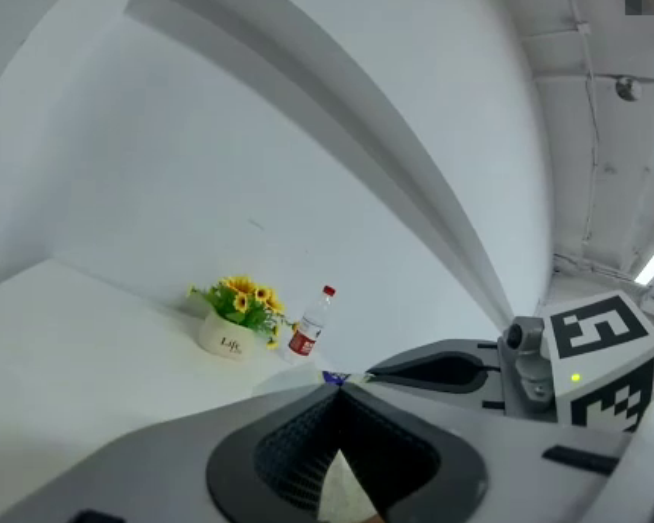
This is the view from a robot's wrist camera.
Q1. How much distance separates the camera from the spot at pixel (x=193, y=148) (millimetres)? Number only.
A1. 455

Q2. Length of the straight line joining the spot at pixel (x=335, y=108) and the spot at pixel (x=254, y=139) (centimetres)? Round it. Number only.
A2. 26

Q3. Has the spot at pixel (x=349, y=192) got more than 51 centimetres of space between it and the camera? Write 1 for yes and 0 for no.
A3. 1

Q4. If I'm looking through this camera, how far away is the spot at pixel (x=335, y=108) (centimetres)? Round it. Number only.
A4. 60

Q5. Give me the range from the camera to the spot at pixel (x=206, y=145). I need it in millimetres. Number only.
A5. 466

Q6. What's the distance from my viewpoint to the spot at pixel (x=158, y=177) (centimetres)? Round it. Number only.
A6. 43

